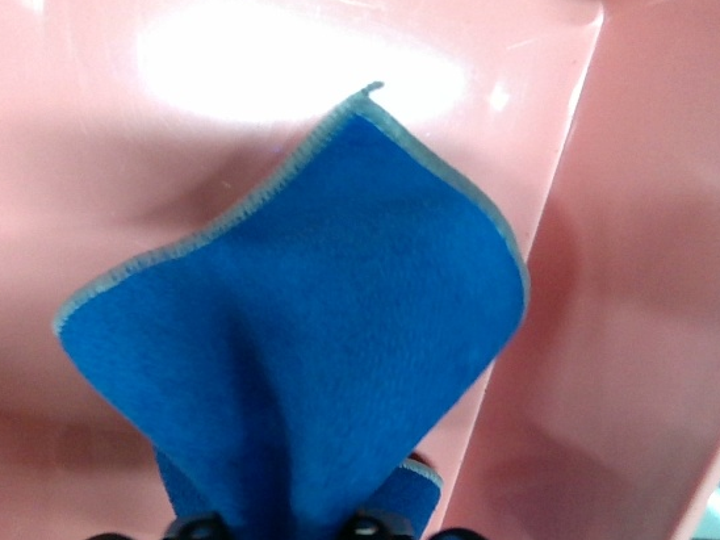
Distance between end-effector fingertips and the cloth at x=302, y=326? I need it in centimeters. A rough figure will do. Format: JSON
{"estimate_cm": 6}
